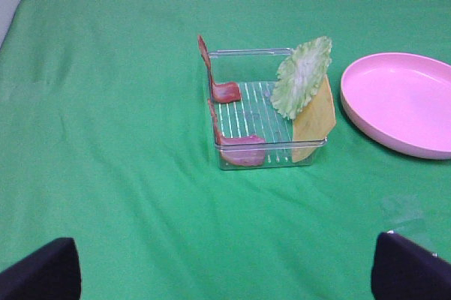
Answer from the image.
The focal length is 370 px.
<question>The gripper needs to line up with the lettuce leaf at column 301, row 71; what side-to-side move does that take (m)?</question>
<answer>That's 0.109 metres to the right.</answer>
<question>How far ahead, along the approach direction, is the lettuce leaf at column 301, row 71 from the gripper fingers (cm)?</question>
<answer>41.8 centimetres.</answer>
